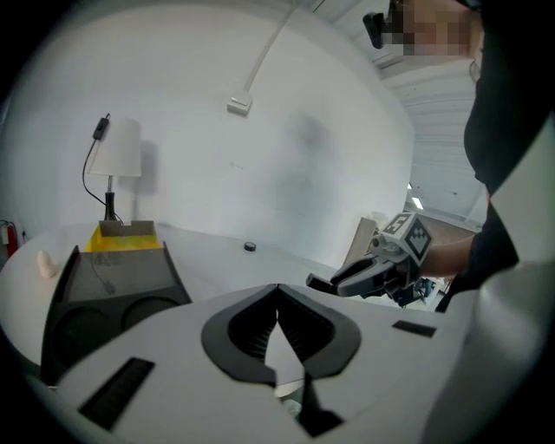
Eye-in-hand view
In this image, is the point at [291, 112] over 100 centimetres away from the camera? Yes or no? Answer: no
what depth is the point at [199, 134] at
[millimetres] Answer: Depth: 425 millimetres.
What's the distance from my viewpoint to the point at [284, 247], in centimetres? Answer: 72.3 centimetres or so.
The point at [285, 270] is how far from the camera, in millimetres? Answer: Around 448 millimetres.
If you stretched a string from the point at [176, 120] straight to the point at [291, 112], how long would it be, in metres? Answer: Roughly 0.518 metres.
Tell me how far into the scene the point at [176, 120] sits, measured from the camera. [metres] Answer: 0.371 metres from the camera.
